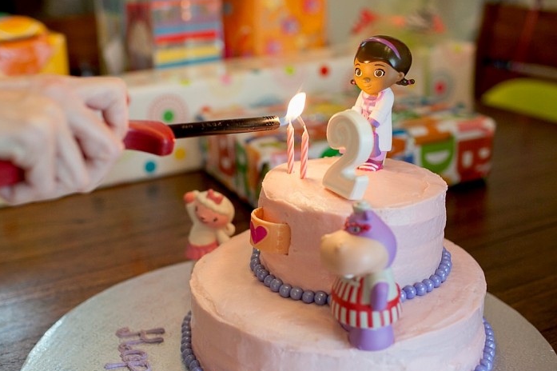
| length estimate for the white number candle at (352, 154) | 6 cm. |
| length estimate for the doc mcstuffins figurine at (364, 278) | 9 cm. |
